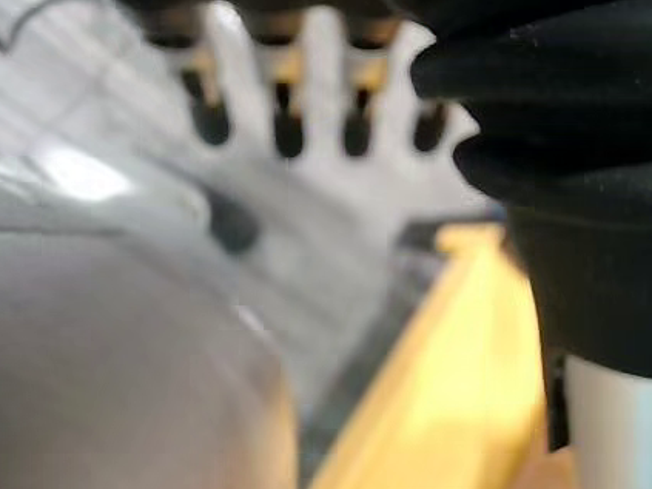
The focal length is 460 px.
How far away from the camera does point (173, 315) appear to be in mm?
92

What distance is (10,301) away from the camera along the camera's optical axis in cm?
7.0

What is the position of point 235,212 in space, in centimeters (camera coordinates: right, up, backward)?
(-10.9, 3.9, -55.2)

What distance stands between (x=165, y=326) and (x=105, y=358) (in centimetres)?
1.6

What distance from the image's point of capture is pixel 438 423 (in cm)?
46.3

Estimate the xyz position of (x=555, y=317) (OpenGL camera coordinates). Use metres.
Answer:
(0.033, -0.010, -0.068)

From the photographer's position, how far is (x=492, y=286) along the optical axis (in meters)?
0.47

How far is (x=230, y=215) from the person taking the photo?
1.805ft

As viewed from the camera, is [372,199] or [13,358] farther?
[372,199]

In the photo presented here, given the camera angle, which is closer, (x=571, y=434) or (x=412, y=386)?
(x=571, y=434)

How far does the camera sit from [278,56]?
0.13 m

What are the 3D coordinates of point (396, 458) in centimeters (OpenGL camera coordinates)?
(6.7, -20.3, -44.5)

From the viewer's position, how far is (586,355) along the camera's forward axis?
6.6 centimetres

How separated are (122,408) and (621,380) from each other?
7.0 centimetres

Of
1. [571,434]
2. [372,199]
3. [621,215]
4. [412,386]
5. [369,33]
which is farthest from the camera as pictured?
[372,199]

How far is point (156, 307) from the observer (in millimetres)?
91

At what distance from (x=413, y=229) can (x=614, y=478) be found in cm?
57.7

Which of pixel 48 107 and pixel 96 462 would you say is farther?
pixel 48 107

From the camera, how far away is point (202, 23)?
11.5cm

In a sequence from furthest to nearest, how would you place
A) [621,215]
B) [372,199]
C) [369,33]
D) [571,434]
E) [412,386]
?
[372,199], [412,386], [369,33], [571,434], [621,215]

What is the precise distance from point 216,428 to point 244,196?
489 millimetres

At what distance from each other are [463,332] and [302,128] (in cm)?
35.2

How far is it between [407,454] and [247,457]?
1.347ft
